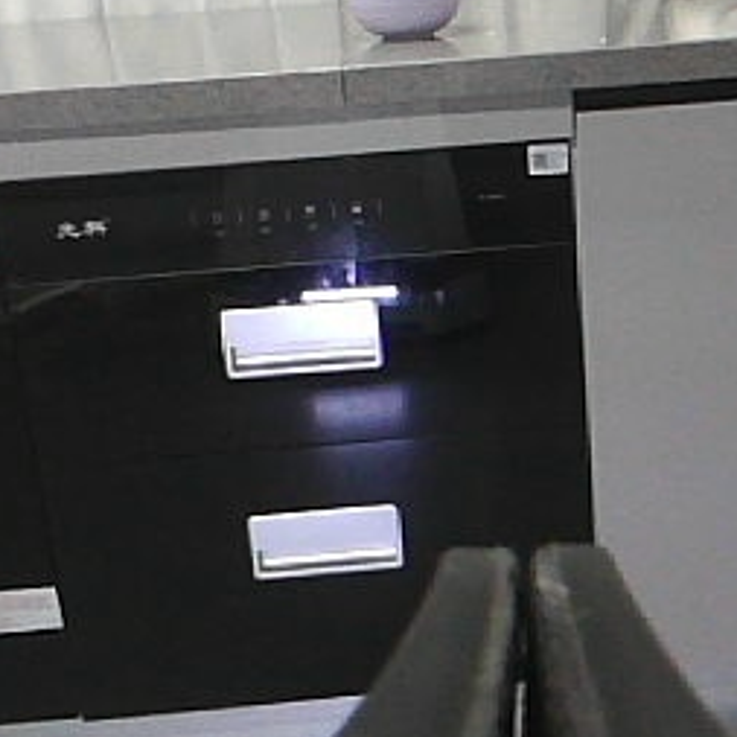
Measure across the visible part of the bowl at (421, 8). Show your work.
True span ≈ 11.5 cm
Endpoints: (352, 12), (459, 6)
Span in pixels = √((459 − 352)² + (12 − 6)²) = 107 px
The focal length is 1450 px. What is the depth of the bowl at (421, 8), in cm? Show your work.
Depth = focal length × true span / span in pixels = 1450 × 11.5 / 107 = 155.8 cm
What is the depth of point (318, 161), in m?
1.46
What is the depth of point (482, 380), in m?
1.54
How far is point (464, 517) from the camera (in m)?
1.59
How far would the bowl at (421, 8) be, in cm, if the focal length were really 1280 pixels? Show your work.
Depth = focal length × true span / span in pixels = 1280 × 11.5 / 107 = 137.6 cm
